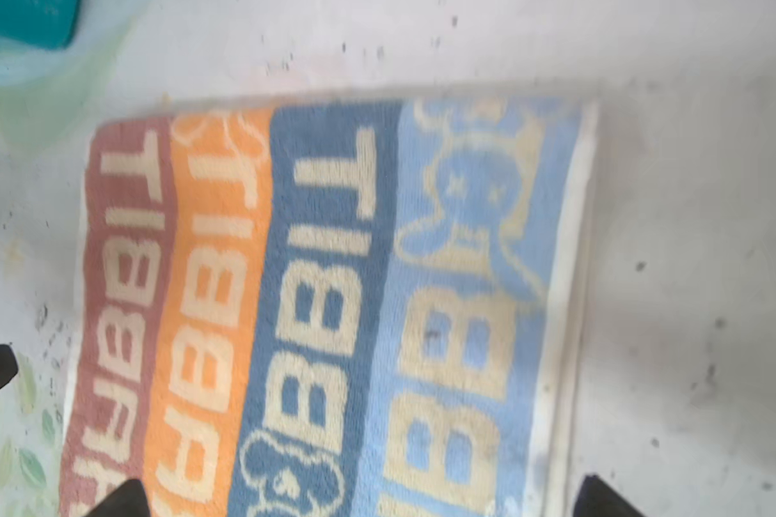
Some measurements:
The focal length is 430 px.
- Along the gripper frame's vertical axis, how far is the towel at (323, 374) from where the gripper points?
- down 4.3 centimeters
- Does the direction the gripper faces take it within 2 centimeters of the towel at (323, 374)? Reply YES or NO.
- NO
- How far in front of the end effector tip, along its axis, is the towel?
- 8.6 centimeters
